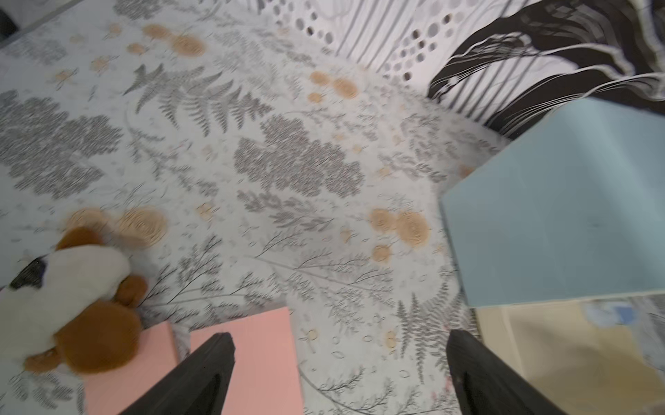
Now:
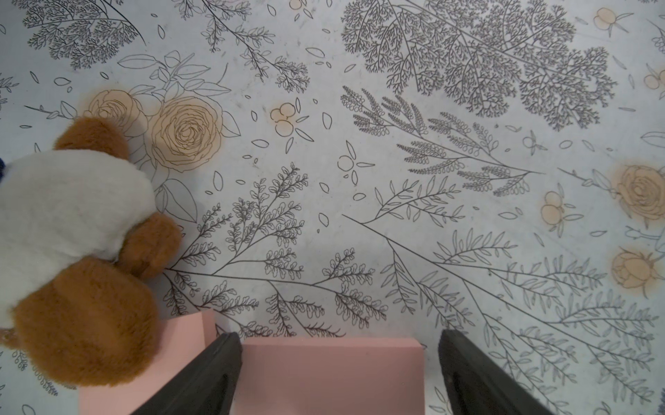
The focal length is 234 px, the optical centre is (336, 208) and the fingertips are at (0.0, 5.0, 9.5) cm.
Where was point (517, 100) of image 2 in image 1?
[324, 187]
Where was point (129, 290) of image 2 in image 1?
[125, 312]
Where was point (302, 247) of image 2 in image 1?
[222, 276]
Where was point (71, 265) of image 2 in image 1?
[91, 304]
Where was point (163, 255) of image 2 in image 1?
[139, 294]
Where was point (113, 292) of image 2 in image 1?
[117, 314]
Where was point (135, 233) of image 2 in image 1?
[123, 284]
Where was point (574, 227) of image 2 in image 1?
[355, 239]
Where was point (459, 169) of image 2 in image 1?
[301, 222]
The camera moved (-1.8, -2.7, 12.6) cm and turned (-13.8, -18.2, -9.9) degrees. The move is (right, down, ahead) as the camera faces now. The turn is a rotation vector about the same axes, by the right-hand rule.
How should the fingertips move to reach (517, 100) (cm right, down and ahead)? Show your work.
In image 1: (324, 187)
Lens distortion: small
With the camera's turn undone = (324, 187) rotated by (13.8, 18.2, 9.9) degrees = (411, 130)
Parallax in x = 411 - 517 = -106 px
Pixels from centre = 411 - 336 = 75 px
Depth = (focal length * move right - pixels from centre * move ahead) / parallax = (234 * (-1.8) - 75 * 12.6) / (-106) = (-421.2 - 945) / (-106) = -1366.2 / (-106) = 12.9 cm
Right of the camera: about 10.0 cm
Down from the camera: about -5.6 cm
From the fingertips = (right, down, depth) - fingertips = (10.0, -5.6, 12.9) - (0.0, 5.0, 9.5) = (10.0, -10.6, 3.4) cm
Between the fingers? no
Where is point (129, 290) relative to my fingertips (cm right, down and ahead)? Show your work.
In image 1: (125, 312)
Lens distortion: small
With the camera's turn undone = (125, 312) rotated by (13.8, 18.2, 9.9) degrees = (233, 214)
Parallax in x = 233 - 129 = 104 px
Pixels from centre = 233 - 336 = -103 px
Depth = (focal length * move right - pixels from centre * move ahead) / parallax = (234 * (-1.8) - (-103) * 12.6) / 104 = (-421.2 - (-1297.8)) / 104 = 876.6 / 104 = 8.4 cm
Right of the camera: about -7.5 cm
Down from the camera: about 2.8 cm
From the fingertips = (right, down, depth) - fingertips = (-7.5, 2.8, 8.4) - (0.0, 5.0, 9.5) = (-7.5, -2.2, -1.1) cm
Between the fingers? no
